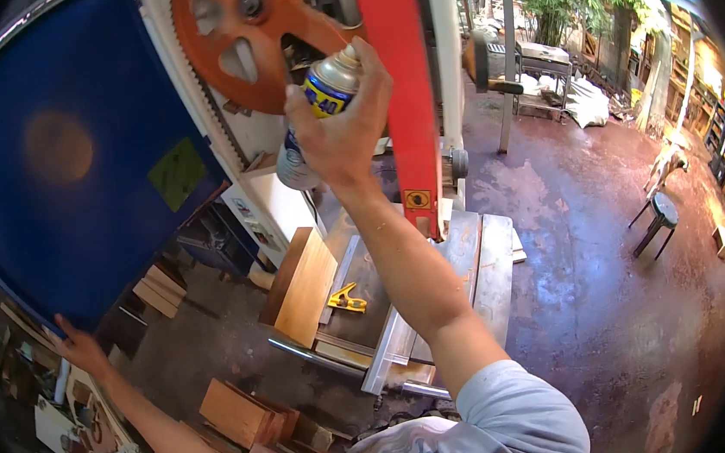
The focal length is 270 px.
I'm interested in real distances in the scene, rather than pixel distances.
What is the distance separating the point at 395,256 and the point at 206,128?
449 mm

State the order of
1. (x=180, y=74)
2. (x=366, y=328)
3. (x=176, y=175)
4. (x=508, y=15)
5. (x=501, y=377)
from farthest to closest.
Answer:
(x=508, y=15), (x=366, y=328), (x=176, y=175), (x=180, y=74), (x=501, y=377)

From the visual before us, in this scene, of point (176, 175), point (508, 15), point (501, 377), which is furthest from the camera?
point (508, 15)

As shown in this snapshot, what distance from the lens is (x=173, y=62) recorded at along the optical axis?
1.059 feet

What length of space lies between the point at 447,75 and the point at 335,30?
14.9cm

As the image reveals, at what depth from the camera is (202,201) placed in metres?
0.504

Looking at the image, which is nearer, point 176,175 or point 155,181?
point 155,181

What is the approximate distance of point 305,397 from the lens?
129.4 cm

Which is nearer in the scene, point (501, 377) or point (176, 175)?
point (501, 377)

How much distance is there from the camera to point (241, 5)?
23.8 centimetres

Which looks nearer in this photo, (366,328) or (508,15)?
(366,328)

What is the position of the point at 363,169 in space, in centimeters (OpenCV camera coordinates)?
(0.1, -5.6, 25.6)

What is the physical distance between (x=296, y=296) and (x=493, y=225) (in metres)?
0.616

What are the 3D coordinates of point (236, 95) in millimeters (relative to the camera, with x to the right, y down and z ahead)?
(-222, -233, 391)

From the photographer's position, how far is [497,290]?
2.051ft

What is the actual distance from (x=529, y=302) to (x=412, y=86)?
1.592 m

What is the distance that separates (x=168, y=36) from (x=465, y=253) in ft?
2.887

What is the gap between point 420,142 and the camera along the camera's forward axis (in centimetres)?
34.0

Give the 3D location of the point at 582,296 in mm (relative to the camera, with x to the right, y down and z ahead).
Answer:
(1495, 473, 1289)

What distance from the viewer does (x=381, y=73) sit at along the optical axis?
207 mm

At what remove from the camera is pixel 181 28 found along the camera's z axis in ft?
0.957

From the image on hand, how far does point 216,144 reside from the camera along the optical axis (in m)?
0.481

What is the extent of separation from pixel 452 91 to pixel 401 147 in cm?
10.9
